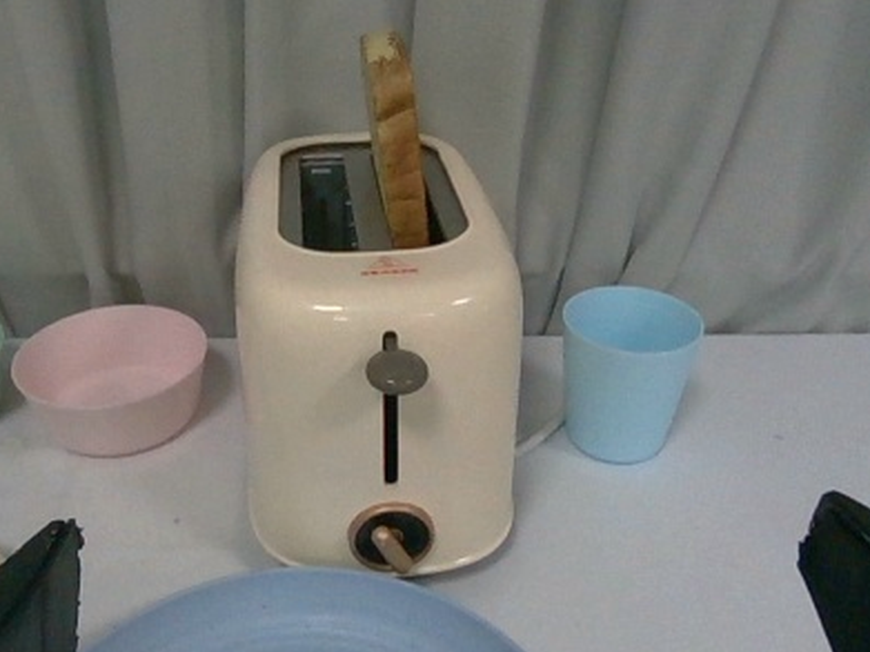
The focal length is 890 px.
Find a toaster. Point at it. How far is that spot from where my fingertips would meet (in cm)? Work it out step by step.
Where the fingertips would meet: at (404, 526), depth ≈ 10.0 cm
Toaster: at (381, 350), depth ≈ 35.2 cm
Forward = object depth - fingertip depth = 35.2 - 10.0 = 25.2 cm
Right of the fingertips ≈ 1.1 cm
Down from the fingertips ≈ -1.3 cm
Straight-line distance = √(forward² + right² + down²) = √(25.2² + 1.1² + (-1.3)²) = 25.3 cm
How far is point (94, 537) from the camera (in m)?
0.47
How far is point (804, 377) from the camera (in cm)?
58.4
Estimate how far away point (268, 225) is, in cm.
42.2
